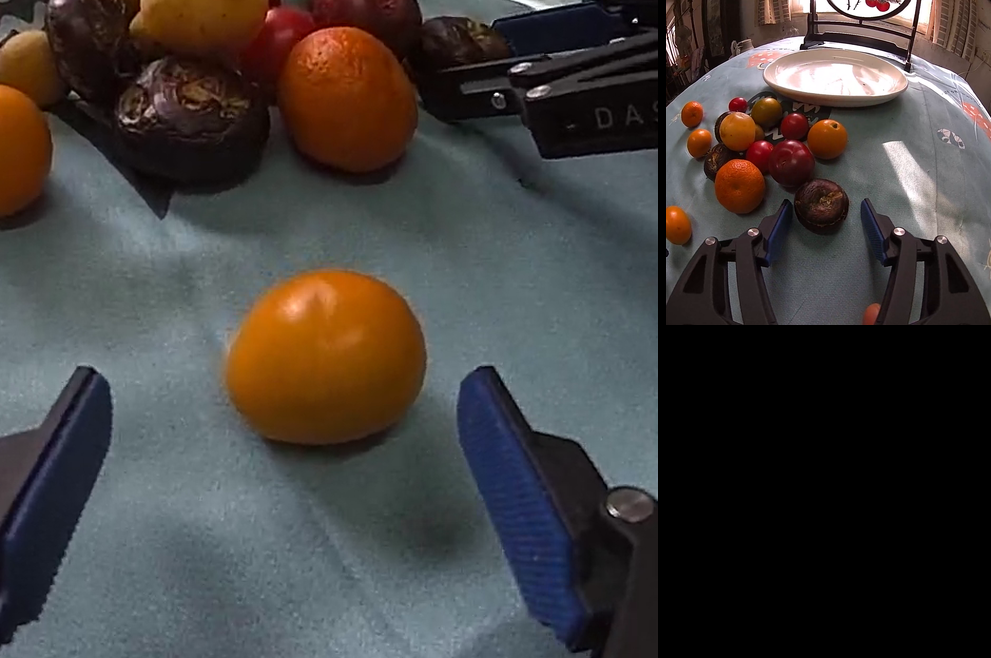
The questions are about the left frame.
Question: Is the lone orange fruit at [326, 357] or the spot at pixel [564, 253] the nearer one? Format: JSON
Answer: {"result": "lone orange fruit at [326, 357]"}

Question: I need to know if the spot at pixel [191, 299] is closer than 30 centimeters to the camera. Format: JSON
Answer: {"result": true}

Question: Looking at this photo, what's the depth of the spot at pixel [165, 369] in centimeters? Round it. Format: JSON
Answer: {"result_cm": 15}

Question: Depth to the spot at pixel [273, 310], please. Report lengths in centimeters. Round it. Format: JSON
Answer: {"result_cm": 13}

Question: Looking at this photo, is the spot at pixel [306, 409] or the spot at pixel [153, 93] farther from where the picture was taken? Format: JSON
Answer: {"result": "spot at pixel [153, 93]"}

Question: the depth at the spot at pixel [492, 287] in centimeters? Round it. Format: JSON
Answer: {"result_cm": 18}

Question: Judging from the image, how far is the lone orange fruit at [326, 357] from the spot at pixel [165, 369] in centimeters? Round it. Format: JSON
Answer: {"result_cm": 4}

